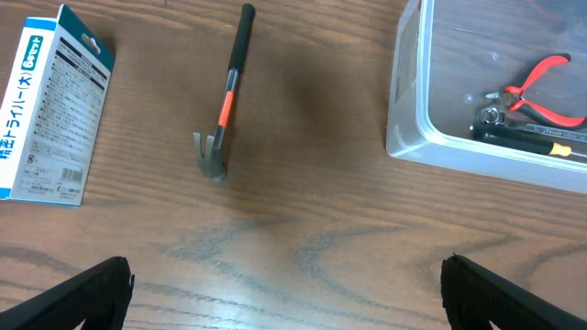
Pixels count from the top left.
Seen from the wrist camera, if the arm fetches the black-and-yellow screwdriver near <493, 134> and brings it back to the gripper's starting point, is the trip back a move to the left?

Yes

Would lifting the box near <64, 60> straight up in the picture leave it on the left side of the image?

Yes

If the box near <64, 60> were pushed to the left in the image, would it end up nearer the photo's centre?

No

